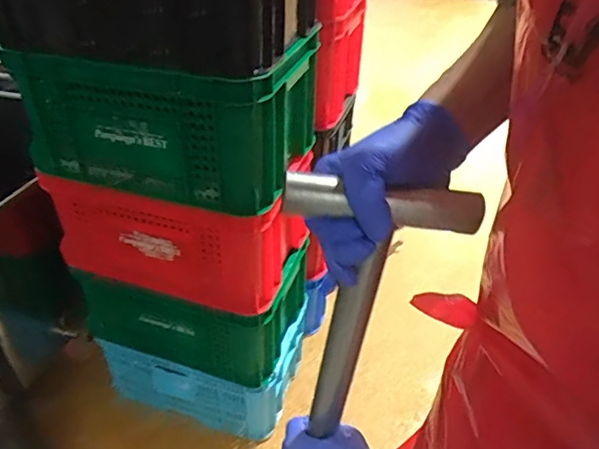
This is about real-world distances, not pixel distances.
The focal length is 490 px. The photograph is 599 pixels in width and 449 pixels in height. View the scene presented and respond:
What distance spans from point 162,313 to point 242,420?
393mm

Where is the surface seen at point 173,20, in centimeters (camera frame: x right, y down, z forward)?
(-18.5, -29.9, 71.2)

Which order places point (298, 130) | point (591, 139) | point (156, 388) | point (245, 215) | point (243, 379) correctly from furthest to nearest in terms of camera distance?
point (156, 388) > point (243, 379) > point (298, 130) > point (245, 215) > point (591, 139)

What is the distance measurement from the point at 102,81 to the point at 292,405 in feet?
3.285

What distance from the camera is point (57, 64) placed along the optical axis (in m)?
0.795

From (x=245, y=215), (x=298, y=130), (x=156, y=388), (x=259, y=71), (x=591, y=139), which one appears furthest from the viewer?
(x=156, y=388)

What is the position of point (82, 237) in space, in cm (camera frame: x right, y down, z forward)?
(-48.4, 2.9, 107.0)

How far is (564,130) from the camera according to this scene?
21.3 cm

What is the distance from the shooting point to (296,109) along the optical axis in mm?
922

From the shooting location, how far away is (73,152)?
919 millimetres

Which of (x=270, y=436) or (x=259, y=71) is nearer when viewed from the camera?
(x=259, y=71)

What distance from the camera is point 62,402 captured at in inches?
54.74

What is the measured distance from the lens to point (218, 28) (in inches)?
27.35

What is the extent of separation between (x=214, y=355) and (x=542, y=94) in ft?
3.563

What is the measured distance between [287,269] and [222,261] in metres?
0.224

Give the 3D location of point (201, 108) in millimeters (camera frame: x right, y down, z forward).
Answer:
(-156, -183, 771)

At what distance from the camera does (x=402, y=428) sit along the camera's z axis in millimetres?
1395

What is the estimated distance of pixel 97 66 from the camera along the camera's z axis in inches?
31.36

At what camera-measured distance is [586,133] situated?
8.12 inches

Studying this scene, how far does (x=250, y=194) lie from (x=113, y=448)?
2.921ft

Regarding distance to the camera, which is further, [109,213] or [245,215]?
[109,213]

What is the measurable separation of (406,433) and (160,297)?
79.4cm

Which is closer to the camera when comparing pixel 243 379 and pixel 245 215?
pixel 245 215
